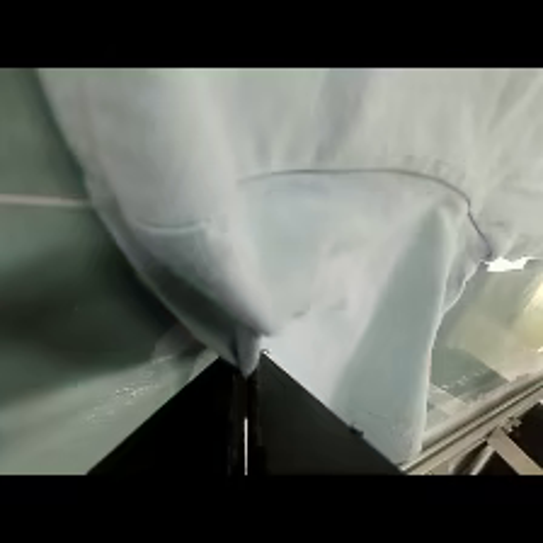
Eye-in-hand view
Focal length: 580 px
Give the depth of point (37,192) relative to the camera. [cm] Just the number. 10.7
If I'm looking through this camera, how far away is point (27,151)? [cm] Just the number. 10.2
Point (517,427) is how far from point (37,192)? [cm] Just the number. 64.1
